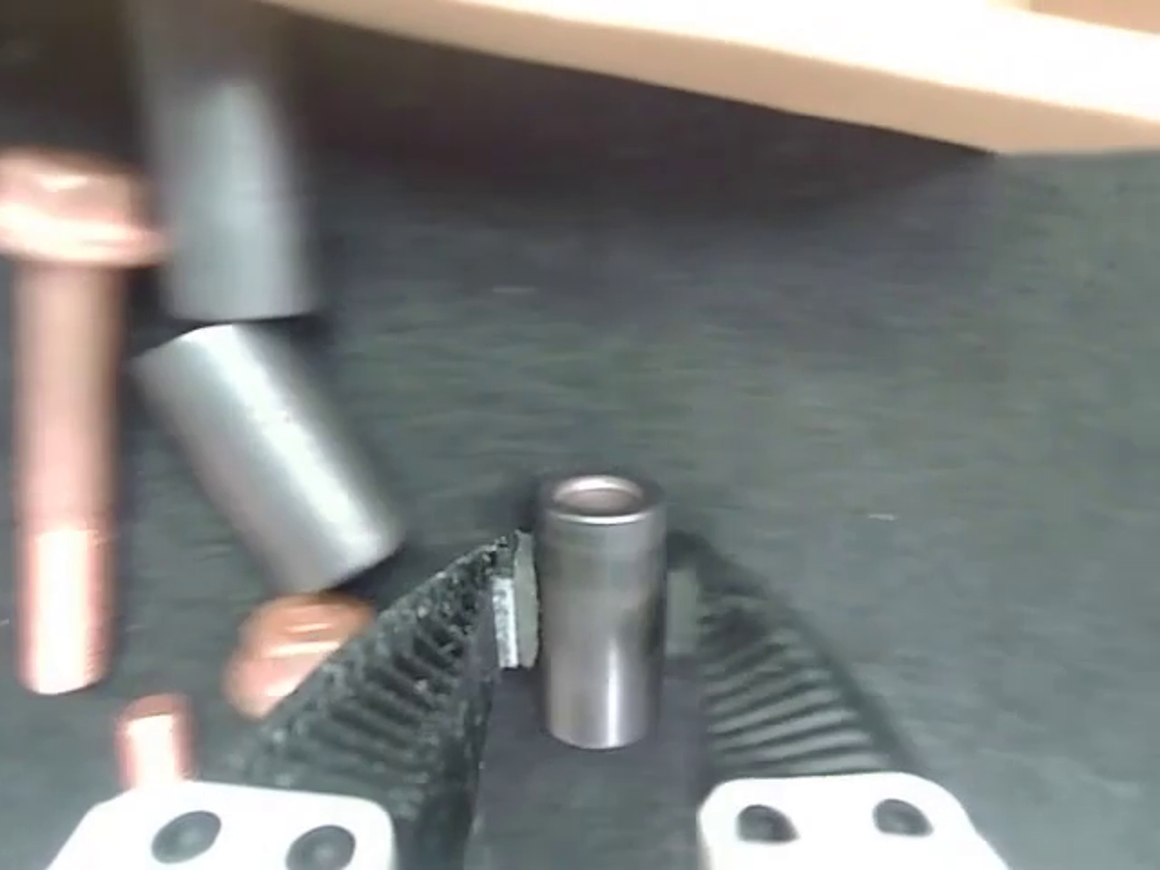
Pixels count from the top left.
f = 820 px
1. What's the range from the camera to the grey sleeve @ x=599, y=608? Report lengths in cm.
around 11 cm
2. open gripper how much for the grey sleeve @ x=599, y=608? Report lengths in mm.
around 16 mm
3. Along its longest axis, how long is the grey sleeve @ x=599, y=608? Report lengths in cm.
around 4 cm
